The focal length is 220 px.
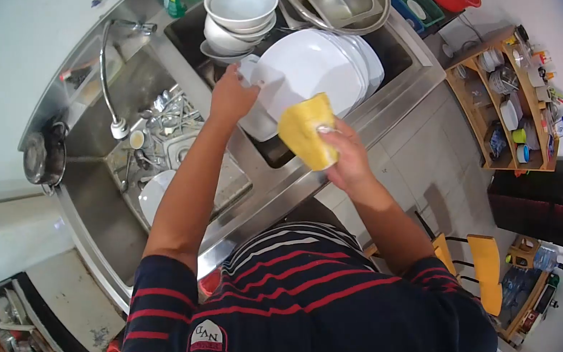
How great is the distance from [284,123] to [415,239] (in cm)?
30.0

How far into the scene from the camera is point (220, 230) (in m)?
0.46

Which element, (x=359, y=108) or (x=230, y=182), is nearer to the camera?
(x=359, y=108)

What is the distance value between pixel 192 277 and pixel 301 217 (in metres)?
0.45

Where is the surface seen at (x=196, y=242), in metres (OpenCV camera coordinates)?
(-0.136, 0.107, 0.326)

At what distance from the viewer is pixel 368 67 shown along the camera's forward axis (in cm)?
54.0

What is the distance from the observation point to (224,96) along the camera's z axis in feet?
1.14

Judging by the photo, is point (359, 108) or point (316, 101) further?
point (359, 108)

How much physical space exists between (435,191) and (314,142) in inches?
64.50

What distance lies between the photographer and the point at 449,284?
20.6cm

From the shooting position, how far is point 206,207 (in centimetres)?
34.2

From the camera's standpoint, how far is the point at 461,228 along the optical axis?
149.9cm

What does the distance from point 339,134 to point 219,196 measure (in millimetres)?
563

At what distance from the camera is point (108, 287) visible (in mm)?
442

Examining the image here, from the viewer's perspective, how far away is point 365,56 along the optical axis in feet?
1.75

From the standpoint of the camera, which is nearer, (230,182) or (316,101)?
(316,101)

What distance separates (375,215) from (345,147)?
0.423 ft

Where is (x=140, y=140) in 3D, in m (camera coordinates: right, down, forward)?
(-0.537, -0.133, 0.713)

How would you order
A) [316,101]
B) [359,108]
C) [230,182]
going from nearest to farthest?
[316,101] < [359,108] < [230,182]

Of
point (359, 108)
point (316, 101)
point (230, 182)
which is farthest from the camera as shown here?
point (230, 182)

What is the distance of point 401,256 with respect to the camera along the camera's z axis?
33.3cm

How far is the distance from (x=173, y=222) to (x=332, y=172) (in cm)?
25.8

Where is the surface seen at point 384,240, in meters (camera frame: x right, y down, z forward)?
(0.179, 0.111, 0.343)
